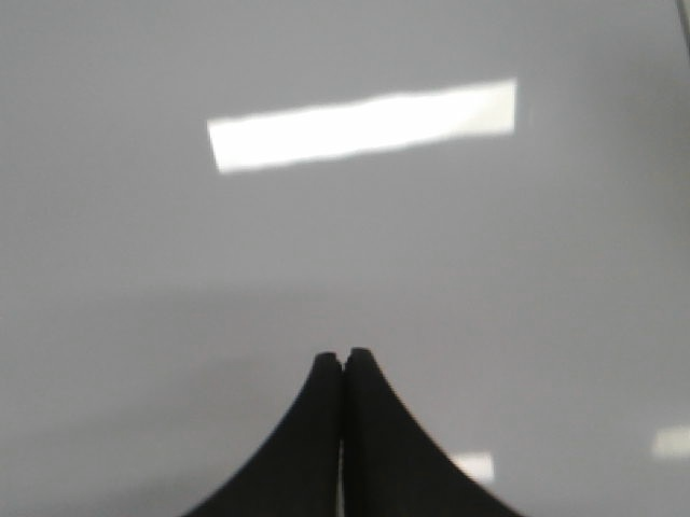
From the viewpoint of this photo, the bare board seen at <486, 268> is 19.7 cm away.
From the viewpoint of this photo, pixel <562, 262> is 19.9 cm away.
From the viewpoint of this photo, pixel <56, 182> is 19.3 cm away.
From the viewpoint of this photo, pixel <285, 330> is 19.1 cm away.
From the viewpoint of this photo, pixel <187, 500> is 18.1 cm away.
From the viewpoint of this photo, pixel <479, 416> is 19.1 cm away.
